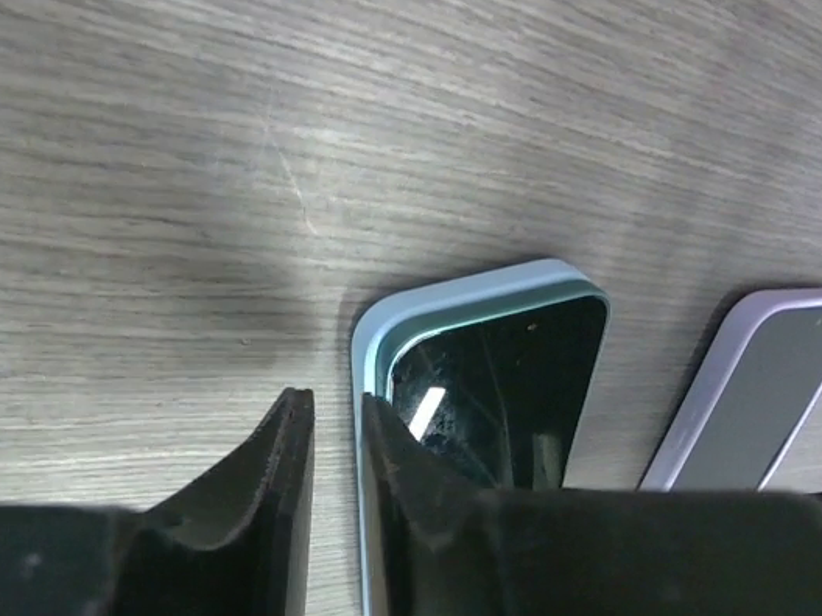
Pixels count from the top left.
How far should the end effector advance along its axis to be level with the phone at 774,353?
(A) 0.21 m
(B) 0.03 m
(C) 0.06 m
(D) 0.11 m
(C) 0.06 m

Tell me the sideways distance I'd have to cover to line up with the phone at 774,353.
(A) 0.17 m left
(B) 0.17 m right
(B) 0.17 m right

